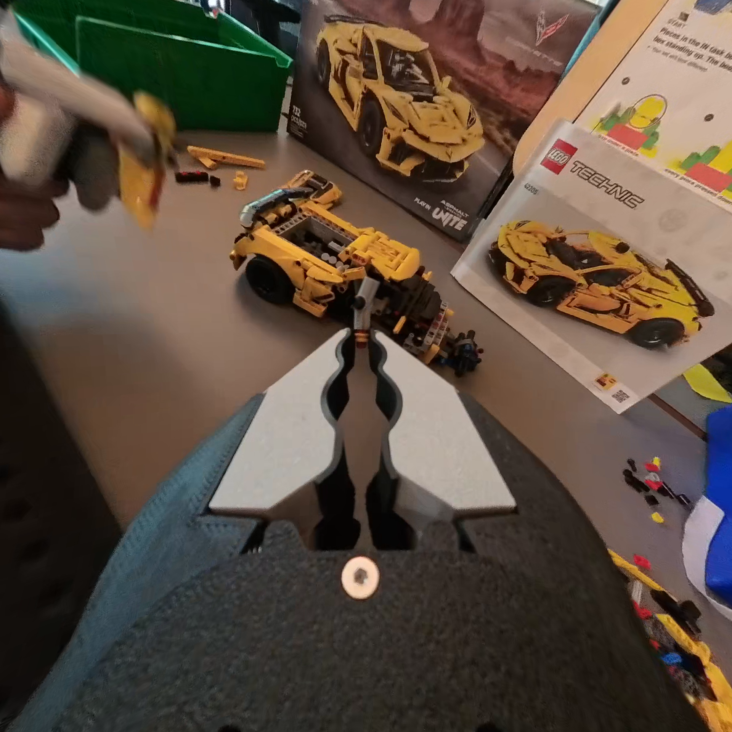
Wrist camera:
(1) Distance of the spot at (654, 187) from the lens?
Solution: 290 mm
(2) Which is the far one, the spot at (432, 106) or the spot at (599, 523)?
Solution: The spot at (432, 106)
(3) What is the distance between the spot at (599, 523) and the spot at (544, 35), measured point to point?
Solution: 509 mm
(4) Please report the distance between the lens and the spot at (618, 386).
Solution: 353 mm
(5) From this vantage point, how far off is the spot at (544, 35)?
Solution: 343 mm
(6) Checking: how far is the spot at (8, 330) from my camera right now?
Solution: 201 mm
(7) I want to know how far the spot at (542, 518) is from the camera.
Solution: 62 mm
